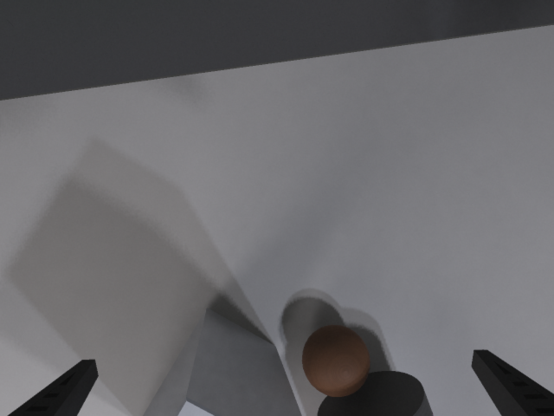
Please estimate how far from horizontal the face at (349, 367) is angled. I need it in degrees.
About 10 degrees.
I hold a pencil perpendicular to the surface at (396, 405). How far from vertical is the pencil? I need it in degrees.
About 90 degrees.
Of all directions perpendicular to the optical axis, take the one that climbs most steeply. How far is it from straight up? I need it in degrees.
About 83 degrees.
